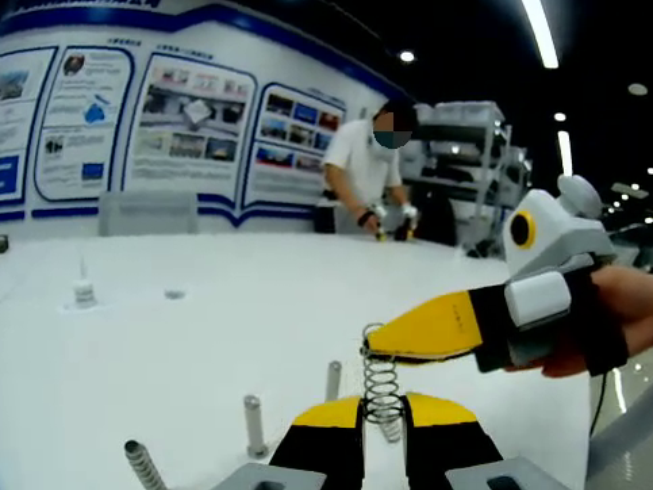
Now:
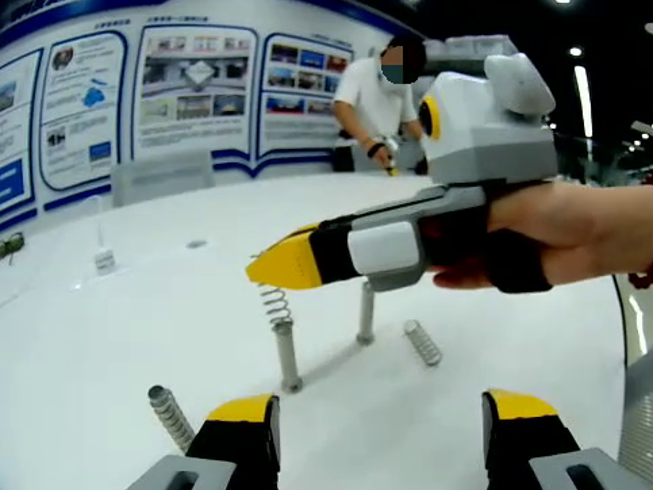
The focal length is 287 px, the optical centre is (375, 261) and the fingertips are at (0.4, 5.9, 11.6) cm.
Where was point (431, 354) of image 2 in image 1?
[393, 431]
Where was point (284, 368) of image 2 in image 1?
[251, 435]
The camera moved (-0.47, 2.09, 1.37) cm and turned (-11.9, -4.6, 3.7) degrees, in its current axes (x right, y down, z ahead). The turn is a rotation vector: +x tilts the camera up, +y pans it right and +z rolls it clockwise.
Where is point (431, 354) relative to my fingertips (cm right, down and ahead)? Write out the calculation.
Match in image 1: (393, 431)
Lens distortion: too large to triangulate
Depth ≈ 23.4 cm
Right of the camera ≈ 4.9 cm
Down from the camera ≈ 7.9 cm
Offset = (right, down, depth) - fingertips = (4.9, 7.9, 23.4) - (0.4, 5.9, 11.6) = (4.5, 2.0, 11.8) cm
If I closed now, would that point be between the fingertips? no
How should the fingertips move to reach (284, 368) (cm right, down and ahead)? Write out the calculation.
Match in image 1: (251, 435)
Lens distortion: too large to triangulate
Depth ≈ 18.3 cm
Right of the camera ≈ -6.3 cm
Down from the camera ≈ 7.5 cm
Offset = (right, down, depth) - fingertips = (-6.3, 7.5, 18.3) - (0.4, 5.9, 11.6) = (-6.7, 1.6, 6.7) cm
If I closed now, would that point be between the fingertips? no
